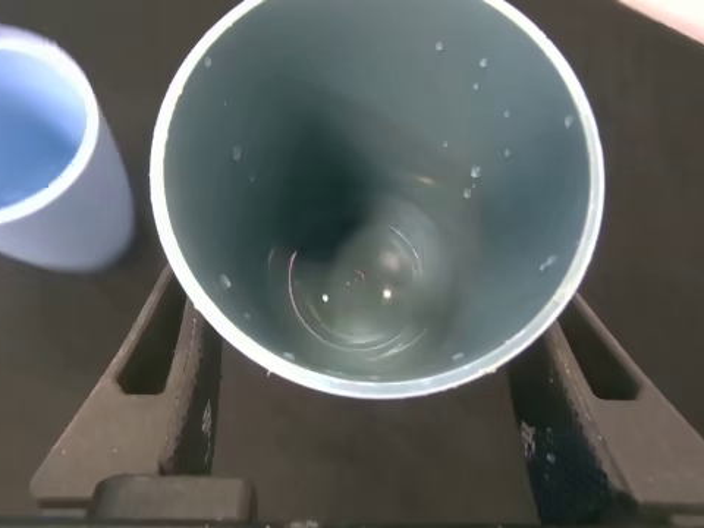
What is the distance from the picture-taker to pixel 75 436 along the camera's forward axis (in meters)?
0.074

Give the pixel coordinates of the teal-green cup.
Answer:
[374,191]

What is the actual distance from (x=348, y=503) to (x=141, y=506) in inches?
8.12

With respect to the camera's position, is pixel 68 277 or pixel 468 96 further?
pixel 68 277

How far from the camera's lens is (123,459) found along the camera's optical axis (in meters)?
0.072

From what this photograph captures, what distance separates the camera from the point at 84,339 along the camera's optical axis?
244mm

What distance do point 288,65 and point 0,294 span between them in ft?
0.748

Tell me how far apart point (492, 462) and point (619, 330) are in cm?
11.6

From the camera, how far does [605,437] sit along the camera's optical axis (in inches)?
3.13

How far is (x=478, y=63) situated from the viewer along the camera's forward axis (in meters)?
0.103

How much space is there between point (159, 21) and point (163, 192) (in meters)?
0.286

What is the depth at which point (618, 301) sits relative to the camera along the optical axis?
12.01 inches

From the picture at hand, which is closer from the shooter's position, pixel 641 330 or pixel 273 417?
pixel 273 417

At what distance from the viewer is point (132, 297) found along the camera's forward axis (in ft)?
0.833

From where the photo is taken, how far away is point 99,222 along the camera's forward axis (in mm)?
205

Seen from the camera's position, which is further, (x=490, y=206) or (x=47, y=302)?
(x=47, y=302)

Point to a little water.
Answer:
(367, 279)

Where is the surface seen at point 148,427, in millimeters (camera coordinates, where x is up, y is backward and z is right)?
(-27, -77, -34)

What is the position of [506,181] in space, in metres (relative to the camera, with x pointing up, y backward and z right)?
(0.020, -0.117, 0.037)
